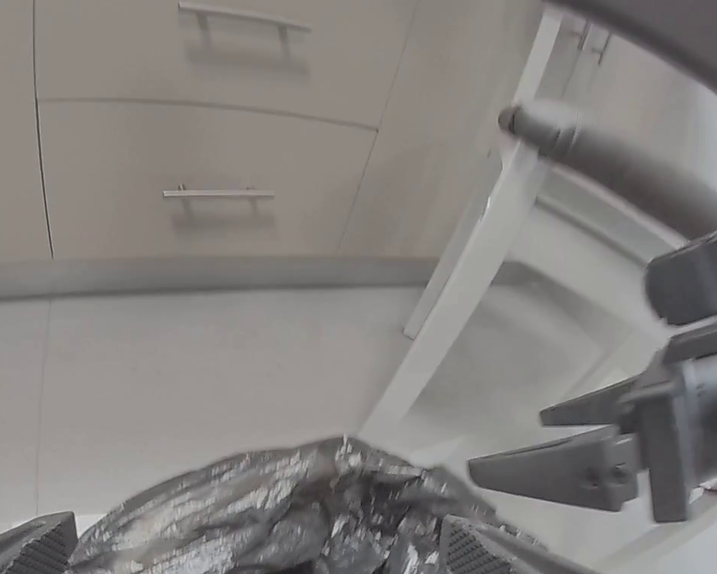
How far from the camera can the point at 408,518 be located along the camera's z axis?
19.1cm

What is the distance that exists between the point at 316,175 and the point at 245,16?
0.823 feet

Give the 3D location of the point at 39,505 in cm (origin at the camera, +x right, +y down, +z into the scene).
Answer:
(-33.1, 23.5, 28.6)

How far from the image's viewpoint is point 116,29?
328 millimetres

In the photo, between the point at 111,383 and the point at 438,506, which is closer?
the point at 438,506

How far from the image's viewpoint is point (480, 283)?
0.29 m

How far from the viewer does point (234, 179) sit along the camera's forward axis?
518mm

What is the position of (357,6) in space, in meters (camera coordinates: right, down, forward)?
(0.016, -0.352, 0.448)

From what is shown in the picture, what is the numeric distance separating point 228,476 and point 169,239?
441 millimetres

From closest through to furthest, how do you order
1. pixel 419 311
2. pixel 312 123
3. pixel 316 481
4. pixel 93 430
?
pixel 316 481 < pixel 93 430 < pixel 312 123 < pixel 419 311

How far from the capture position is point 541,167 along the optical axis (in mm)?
243

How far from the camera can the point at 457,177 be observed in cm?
72.1

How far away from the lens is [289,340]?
2.115 ft

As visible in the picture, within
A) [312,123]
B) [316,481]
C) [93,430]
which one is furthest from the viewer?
[312,123]

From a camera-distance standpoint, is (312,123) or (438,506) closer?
(438,506)

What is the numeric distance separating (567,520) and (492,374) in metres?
0.30

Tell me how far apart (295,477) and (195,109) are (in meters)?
0.43

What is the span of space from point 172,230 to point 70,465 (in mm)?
345

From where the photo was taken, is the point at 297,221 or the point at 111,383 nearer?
the point at 111,383

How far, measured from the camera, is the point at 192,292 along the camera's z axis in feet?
2.14

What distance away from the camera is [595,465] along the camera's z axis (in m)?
0.12

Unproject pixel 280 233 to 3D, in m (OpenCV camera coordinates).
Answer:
(-0.121, -0.086, 0.615)

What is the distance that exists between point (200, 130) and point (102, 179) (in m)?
0.14
